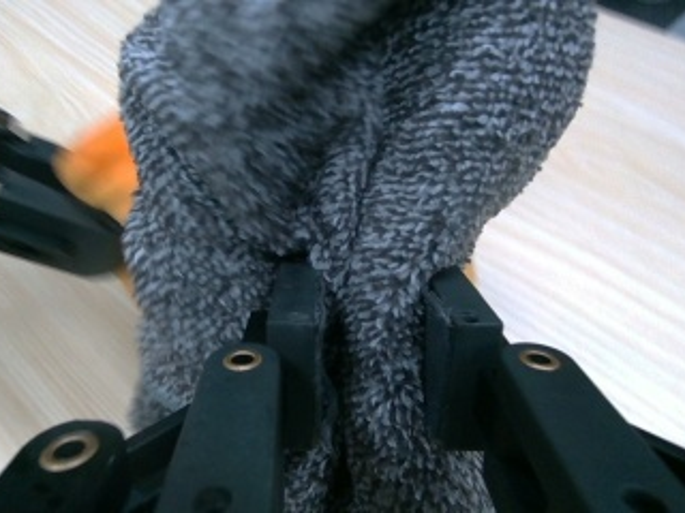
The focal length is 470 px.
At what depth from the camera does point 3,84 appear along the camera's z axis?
0.983 ft

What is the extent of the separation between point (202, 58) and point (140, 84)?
0.039ft

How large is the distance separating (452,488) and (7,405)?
19.5 cm

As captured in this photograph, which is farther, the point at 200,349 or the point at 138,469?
the point at 200,349

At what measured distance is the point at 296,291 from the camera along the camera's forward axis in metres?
0.080

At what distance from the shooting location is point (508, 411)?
0.065 m

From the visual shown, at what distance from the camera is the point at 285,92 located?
0.090 meters

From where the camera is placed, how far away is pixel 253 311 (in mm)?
88

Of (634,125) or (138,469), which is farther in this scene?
(634,125)

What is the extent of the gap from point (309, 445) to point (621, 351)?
7.76 inches

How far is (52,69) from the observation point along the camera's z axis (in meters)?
0.310

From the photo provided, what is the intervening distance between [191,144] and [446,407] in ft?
0.200

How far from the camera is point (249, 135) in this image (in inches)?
3.26

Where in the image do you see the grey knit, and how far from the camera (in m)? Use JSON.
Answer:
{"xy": [352, 161], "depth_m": 0.085}

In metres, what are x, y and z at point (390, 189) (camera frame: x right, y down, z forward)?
(0.008, -0.012, 0.083)

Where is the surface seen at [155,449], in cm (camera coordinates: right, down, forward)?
(-2.6, 2.7, 6.4)

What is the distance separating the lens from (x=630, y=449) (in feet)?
0.174
